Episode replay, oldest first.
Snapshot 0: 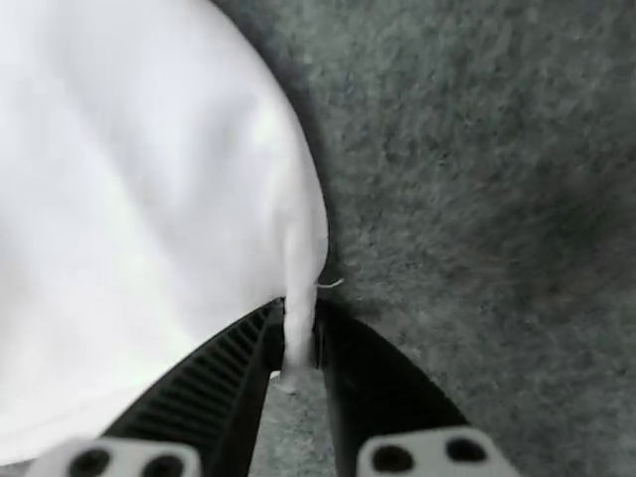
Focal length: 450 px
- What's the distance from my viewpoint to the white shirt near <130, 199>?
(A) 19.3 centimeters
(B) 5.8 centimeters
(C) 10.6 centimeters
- C
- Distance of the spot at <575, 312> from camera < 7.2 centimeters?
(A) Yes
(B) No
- B
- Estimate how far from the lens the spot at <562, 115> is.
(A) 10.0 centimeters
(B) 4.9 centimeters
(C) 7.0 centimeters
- A
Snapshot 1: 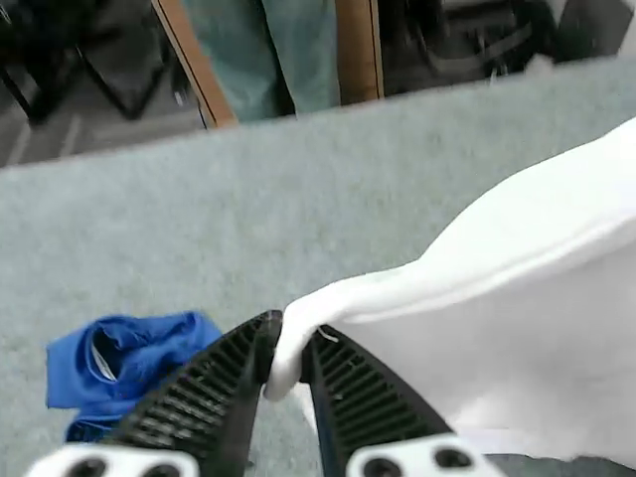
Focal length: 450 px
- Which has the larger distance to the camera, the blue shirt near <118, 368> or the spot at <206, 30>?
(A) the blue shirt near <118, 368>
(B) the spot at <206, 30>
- B
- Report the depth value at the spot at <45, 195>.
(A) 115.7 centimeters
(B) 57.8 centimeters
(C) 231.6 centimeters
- B
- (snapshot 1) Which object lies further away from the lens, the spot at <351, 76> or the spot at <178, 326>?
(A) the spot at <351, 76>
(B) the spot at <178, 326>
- A
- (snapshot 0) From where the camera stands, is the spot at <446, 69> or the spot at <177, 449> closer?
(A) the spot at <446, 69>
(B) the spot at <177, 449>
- B
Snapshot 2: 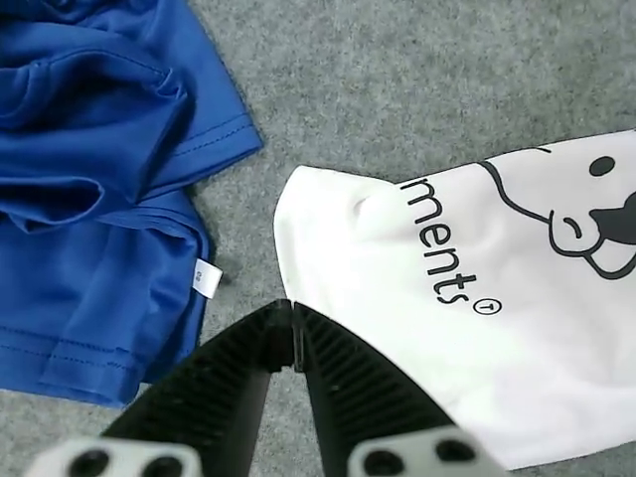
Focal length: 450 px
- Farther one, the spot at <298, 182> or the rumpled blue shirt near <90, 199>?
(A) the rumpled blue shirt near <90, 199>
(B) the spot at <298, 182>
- B
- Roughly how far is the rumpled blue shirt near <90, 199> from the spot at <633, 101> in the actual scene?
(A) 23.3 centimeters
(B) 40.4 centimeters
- A
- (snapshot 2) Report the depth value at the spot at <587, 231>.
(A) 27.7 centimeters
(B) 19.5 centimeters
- B
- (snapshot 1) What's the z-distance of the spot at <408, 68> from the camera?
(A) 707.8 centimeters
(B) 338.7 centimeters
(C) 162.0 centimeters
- C
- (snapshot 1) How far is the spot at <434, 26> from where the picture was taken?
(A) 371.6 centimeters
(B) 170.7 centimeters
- B
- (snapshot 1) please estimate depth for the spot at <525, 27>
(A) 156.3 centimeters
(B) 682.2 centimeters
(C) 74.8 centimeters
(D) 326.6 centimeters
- A
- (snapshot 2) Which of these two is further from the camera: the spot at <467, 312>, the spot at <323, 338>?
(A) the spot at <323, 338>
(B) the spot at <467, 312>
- B
